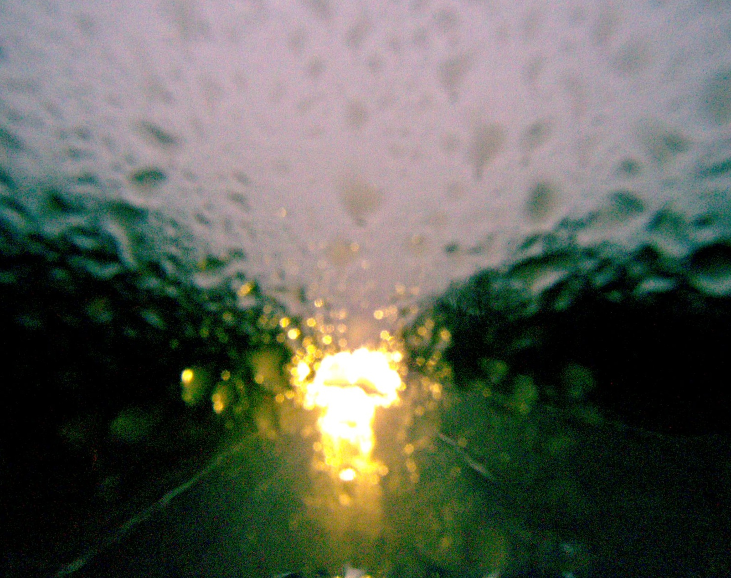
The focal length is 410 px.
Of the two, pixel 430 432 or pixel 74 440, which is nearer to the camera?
pixel 430 432

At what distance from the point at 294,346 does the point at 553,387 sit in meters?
31.6

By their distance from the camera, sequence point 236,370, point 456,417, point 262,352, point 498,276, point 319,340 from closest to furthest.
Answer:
point 456,417
point 236,370
point 262,352
point 498,276
point 319,340

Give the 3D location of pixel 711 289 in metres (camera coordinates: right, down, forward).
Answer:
(10.95, 0.11, 13.66)

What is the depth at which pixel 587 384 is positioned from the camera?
1637cm

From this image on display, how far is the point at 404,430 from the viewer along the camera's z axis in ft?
29.5

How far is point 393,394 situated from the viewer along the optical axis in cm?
1864

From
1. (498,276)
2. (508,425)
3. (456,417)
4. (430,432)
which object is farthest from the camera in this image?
(498,276)

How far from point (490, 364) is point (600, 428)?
2416 centimetres

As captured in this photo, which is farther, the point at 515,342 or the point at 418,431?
the point at 515,342

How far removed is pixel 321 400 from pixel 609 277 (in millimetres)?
20580

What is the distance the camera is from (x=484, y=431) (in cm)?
880

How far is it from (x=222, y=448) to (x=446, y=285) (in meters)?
56.2

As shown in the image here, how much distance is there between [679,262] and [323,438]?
15563 millimetres

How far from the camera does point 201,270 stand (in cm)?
5005

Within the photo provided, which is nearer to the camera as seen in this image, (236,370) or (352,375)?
(352,375)

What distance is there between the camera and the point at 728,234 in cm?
1424

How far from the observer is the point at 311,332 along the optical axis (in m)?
69.0

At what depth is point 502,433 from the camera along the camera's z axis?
27.7 ft

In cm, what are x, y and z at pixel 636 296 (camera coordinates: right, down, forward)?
(1011, 36, 1596)

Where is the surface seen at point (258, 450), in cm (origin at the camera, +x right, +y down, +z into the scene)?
(-205, 304, 737)

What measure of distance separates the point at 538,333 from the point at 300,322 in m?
46.7

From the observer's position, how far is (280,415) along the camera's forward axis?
12557 millimetres
